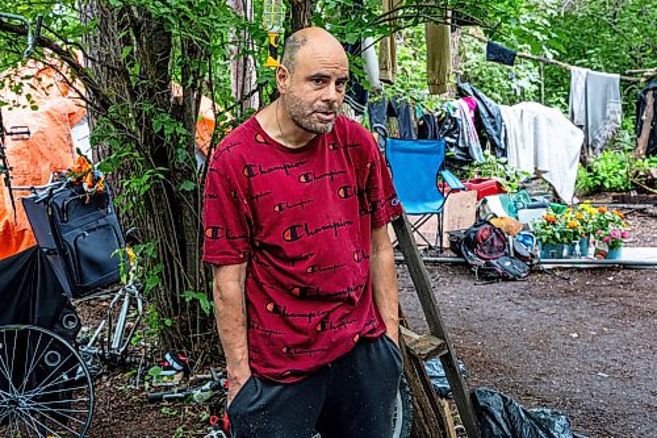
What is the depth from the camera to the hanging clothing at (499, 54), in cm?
709.4
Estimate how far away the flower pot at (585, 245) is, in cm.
755.1
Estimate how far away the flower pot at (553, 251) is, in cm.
755.9
